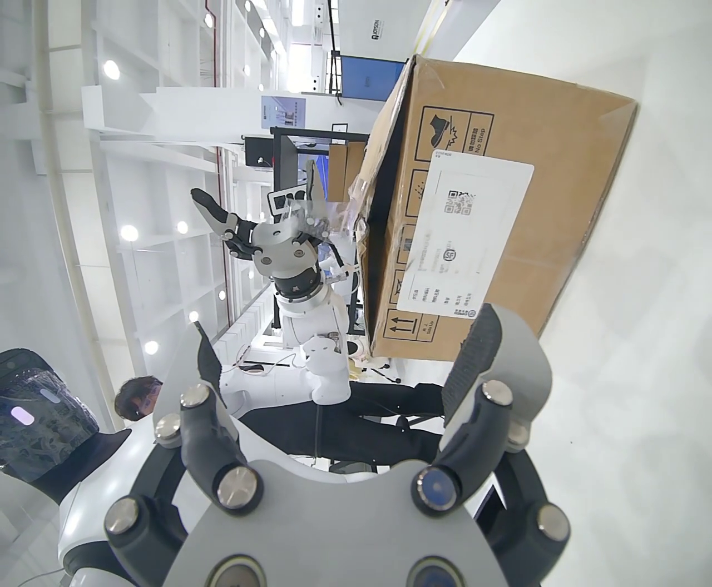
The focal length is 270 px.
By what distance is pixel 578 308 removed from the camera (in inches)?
8.81

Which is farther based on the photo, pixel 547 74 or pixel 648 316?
pixel 547 74

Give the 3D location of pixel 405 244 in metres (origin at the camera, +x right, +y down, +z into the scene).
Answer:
(0.043, -0.039, 0.225)

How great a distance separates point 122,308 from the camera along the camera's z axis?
12.164 ft

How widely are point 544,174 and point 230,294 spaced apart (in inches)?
252.49

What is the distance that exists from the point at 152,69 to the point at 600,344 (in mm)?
6157

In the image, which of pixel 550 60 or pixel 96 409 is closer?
pixel 550 60

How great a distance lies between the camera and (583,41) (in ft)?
0.67

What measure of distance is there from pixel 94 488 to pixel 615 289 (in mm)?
657

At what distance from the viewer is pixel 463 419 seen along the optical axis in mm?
72

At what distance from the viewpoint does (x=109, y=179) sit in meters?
3.76

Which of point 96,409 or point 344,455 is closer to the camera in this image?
point 344,455

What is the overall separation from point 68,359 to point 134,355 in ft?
2.47

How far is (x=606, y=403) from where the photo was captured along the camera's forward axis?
19.1 cm

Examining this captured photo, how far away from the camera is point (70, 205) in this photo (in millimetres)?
3529

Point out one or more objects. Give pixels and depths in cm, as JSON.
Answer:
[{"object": "white label", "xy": [467, 239], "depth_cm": 22.3}]

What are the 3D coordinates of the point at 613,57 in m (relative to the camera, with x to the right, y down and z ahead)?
(0.196, -0.179, 0.177)

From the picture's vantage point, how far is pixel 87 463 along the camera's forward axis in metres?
0.39
